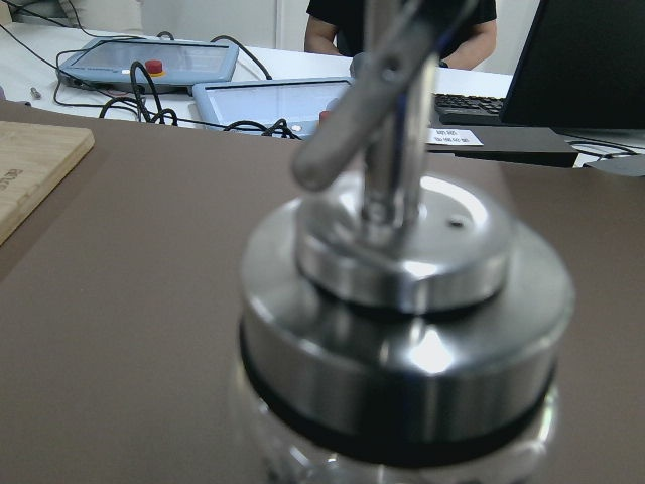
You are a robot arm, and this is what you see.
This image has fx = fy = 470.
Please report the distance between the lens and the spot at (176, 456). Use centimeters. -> about 21.5cm
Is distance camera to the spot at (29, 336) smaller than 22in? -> yes
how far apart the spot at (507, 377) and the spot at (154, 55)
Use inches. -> about 36.8in
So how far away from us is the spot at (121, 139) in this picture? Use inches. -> about 17.9in
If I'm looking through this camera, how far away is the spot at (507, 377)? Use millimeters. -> about 144mm
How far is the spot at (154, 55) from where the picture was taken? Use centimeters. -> about 89.8cm
